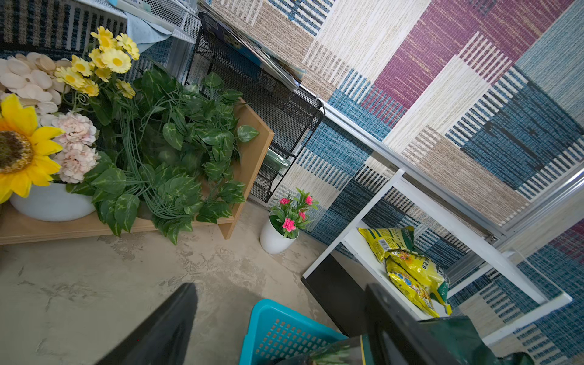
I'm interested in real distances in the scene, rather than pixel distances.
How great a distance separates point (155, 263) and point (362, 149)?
0.624 metres

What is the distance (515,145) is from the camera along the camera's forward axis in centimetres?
59.3

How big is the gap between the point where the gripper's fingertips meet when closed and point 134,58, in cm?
28.3

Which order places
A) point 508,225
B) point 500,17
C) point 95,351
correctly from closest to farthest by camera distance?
point 95,351 < point 500,17 < point 508,225

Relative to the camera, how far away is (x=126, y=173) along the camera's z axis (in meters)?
0.295

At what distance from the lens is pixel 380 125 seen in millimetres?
627

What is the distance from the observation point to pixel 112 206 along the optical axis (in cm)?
27.1

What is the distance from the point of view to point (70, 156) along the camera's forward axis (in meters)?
0.234

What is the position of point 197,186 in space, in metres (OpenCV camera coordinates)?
(-0.153, 0.015, 0.368)

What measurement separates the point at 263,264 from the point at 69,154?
435 mm

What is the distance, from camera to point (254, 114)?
17.27 inches

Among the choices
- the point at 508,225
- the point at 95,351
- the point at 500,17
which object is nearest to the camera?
the point at 95,351

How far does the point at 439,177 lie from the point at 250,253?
2.088ft

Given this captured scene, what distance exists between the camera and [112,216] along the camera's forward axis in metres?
0.270

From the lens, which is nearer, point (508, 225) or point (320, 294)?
point (320, 294)

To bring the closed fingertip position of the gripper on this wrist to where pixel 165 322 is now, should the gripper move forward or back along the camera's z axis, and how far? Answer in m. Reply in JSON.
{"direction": "back", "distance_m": 0.028}

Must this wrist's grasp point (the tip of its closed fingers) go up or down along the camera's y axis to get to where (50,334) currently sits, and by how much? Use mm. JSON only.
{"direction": "down", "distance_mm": 139}

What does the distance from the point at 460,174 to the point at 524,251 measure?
33.4 centimetres

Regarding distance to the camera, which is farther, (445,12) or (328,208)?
(328,208)

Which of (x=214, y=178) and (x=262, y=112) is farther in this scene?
(x=262, y=112)

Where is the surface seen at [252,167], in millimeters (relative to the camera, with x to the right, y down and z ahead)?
(-64, -20, 437)

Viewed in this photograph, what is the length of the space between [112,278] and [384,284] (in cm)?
51.7

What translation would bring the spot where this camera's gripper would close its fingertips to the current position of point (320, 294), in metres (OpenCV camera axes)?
(0.101, 0.245, 0.454)

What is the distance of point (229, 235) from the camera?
21.06 inches

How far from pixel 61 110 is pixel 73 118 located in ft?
0.074

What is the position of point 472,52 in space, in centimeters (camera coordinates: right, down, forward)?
(49.1, -30.1, 52.4)

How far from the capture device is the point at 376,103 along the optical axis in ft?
1.978
